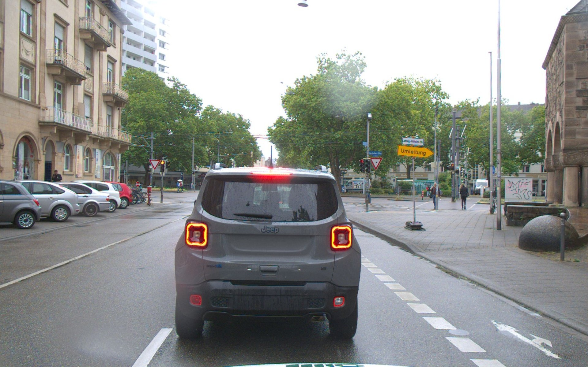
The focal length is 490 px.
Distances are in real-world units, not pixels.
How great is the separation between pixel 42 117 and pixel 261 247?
29960 millimetres

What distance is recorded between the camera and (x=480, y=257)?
10492 millimetres

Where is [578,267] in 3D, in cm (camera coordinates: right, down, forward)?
(522, 155, 921)

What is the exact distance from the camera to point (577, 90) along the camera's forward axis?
16321 millimetres

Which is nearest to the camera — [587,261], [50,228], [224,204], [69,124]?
[224,204]

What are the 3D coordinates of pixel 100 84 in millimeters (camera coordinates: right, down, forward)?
(-16090, -7439, 40225)

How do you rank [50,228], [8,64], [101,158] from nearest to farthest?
[50,228], [8,64], [101,158]

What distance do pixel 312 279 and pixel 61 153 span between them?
32.8 metres

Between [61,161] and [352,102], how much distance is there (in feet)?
144

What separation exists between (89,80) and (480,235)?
33237 millimetres

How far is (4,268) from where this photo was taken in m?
9.10

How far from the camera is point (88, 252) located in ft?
36.9

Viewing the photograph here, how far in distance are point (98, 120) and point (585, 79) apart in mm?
34760

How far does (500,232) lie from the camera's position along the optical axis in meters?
14.6

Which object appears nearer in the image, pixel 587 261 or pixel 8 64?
pixel 587 261

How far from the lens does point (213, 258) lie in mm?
4316

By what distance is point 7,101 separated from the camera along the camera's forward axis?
2619 cm

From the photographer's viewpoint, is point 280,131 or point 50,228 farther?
point 280,131

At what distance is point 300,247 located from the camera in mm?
4398

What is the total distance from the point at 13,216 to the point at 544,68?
22542mm

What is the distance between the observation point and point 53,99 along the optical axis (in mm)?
31688

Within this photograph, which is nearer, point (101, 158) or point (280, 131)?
point (101, 158)

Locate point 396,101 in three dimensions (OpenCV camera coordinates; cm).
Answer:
(1452, -1114, 7349)
